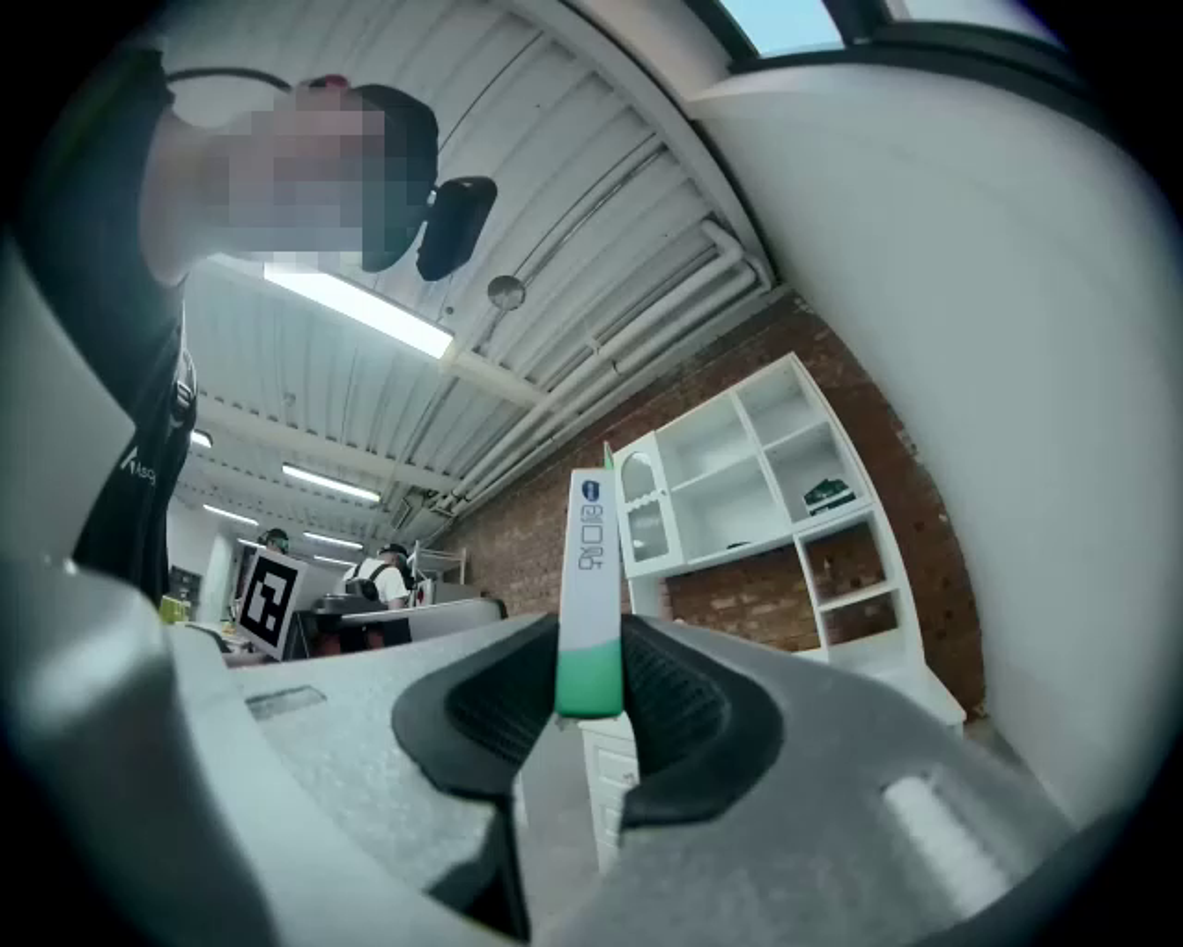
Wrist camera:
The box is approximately 2.4 cm in width.
